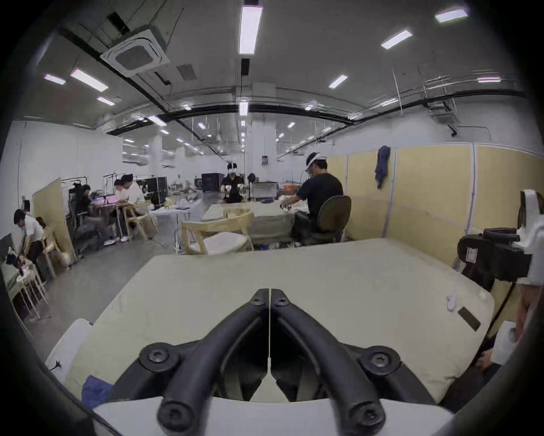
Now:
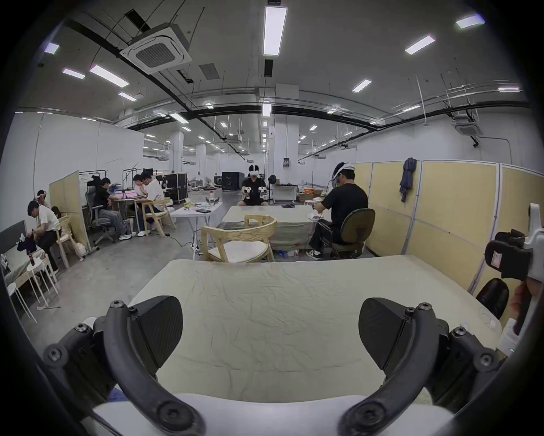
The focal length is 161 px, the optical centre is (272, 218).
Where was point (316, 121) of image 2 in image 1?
[293, 117]
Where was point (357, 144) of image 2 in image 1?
[335, 139]
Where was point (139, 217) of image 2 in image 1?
[121, 222]
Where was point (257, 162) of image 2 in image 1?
[236, 161]
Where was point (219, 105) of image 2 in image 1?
[196, 105]
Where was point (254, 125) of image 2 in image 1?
[232, 125]
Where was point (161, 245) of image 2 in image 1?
[144, 248]
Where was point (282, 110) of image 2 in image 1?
[259, 108]
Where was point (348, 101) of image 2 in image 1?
[325, 97]
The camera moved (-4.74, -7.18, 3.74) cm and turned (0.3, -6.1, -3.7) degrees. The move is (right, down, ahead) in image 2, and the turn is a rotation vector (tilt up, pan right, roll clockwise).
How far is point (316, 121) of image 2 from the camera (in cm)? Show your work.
Same point in image 1: (293, 117)
Lens distortion: too large to triangulate
Depth ~ 690.1 cm
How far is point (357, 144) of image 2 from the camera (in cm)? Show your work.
Same point in image 1: (335, 139)
Lens distortion: too large to triangulate
Depth ~ 857.5 cm
